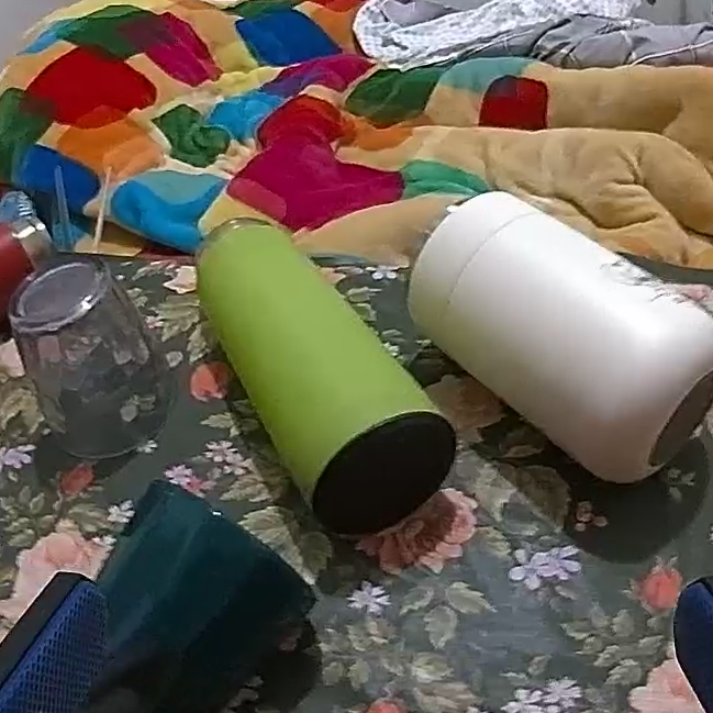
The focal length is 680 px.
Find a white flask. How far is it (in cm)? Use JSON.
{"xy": [566, 333], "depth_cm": 25.5}
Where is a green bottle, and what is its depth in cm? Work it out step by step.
Location: (324, 371)
Opposite edges: (257, 415), (372, 329)
Size in the image = √((372 - 257)² + (415 - 329)²) = 144 px
Physical size ≈ 6.1 cm
Distance from the camera = focal length × physical size / size in the image = 680 × 6.1 / 144 = 28.8 cm
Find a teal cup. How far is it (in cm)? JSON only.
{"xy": [198, 602], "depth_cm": 20.1}
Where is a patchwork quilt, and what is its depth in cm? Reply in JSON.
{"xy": [297, 130], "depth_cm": 66.7}
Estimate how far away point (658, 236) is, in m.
0.547
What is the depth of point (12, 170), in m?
0.704
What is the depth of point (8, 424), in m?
0.343
